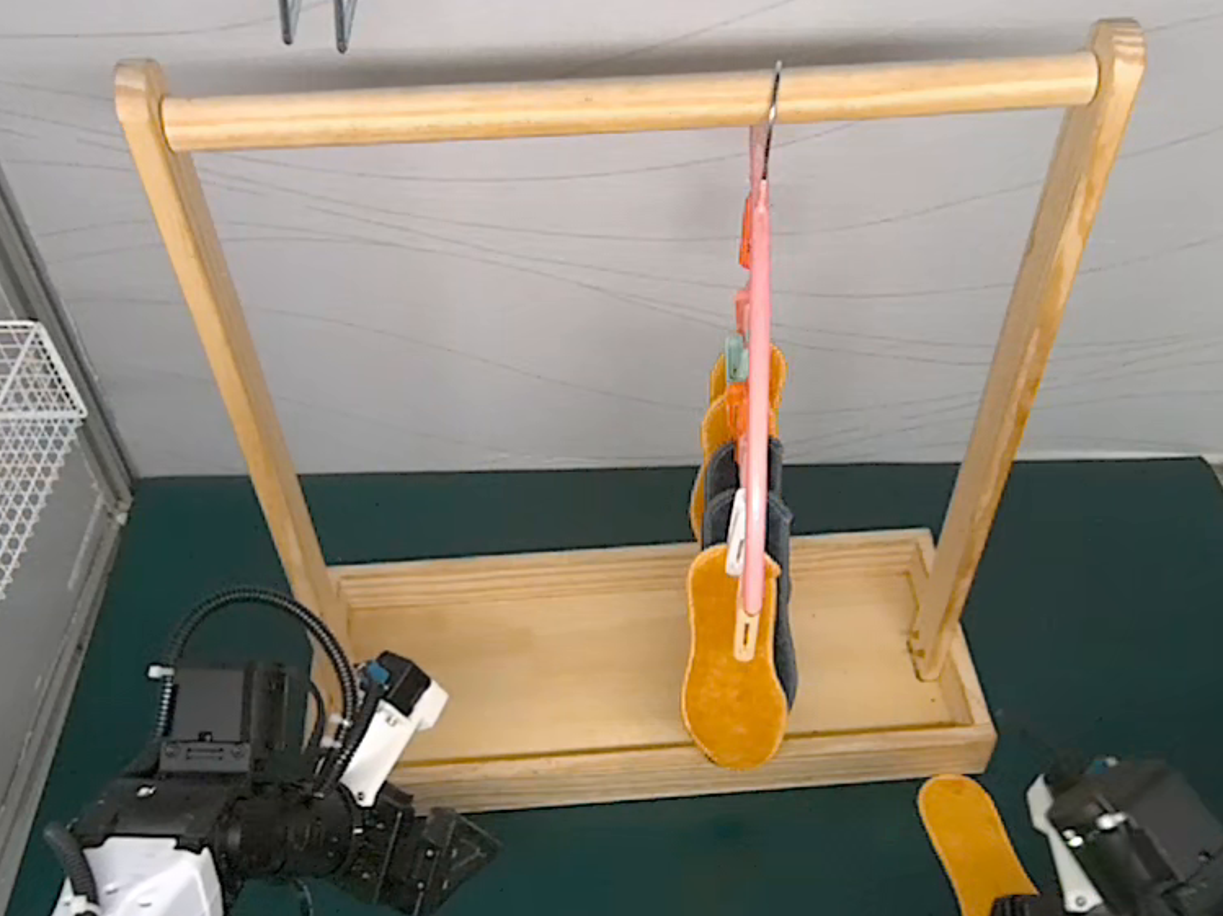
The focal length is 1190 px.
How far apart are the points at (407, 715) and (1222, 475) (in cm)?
93.2
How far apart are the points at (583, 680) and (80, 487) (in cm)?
57.6
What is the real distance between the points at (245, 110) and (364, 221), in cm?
44.4
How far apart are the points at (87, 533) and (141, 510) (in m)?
0.057
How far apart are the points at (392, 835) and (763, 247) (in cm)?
41.3
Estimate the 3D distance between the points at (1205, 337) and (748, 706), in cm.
62.6
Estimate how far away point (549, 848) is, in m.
0.968
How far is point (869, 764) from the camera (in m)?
0.998
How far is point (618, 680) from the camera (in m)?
1.116
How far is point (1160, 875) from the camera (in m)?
0.574
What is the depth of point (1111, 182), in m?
0.689
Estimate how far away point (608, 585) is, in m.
1.108
